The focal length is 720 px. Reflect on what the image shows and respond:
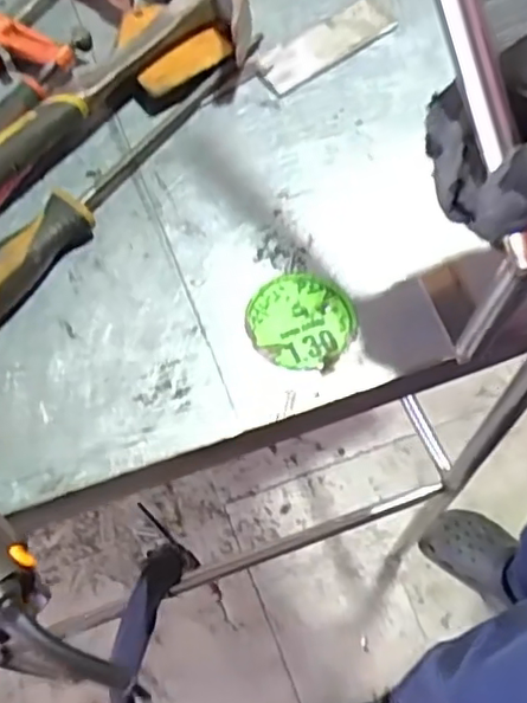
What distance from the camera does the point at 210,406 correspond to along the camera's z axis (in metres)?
0.414

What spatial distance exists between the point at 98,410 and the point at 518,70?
0.900 feet

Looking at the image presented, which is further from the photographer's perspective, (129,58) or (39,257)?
(129,58)

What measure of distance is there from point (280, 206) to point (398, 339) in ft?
0.397

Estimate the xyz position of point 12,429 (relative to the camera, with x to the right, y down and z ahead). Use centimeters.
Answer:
(-14.7, 4.5, 40.8)

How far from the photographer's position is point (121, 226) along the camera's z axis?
0.474 meters

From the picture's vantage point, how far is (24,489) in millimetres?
390

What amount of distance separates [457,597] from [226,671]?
40.0cm

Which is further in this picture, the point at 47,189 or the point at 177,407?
the point at 47,189

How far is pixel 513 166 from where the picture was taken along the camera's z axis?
0.325 meters

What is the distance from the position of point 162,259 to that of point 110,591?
90.2 centimetres

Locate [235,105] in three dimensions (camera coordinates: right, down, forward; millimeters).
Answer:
(-21, -173, 523)

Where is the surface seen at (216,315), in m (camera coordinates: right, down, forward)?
(-0.030, -0.022, 0.449)

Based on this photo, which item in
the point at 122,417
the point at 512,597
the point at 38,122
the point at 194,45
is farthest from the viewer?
the point at 512,597

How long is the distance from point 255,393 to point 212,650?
2.916ft

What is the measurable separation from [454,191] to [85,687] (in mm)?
1068

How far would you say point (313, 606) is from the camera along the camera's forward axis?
3.937 ft

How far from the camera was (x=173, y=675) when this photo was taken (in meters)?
1.141

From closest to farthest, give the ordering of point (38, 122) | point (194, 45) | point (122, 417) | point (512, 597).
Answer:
1. point (122, 417)
2. point (38, 122)
3. point (194, 45)
4. point (512, 597)

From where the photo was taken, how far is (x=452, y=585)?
46.95 inches

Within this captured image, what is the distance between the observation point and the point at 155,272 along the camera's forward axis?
0.460 meters

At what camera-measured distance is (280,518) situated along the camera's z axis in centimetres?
127.9

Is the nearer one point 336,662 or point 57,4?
point 57,4
